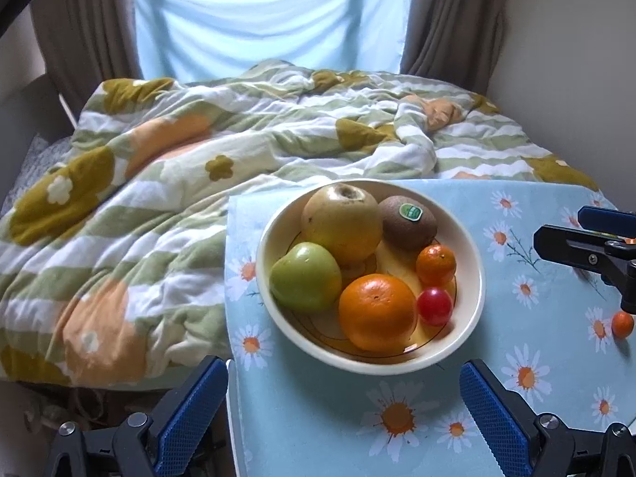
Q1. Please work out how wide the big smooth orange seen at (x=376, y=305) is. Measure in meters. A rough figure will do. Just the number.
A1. 0.06

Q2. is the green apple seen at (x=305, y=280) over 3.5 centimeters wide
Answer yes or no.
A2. yes

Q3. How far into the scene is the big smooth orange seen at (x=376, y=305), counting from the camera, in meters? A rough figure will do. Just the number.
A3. 0.19

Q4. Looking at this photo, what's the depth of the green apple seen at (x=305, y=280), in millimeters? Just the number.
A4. 205

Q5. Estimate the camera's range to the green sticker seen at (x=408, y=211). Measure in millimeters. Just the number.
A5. 263

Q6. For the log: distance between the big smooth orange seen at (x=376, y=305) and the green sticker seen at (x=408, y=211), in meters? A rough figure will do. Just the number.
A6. 0.11

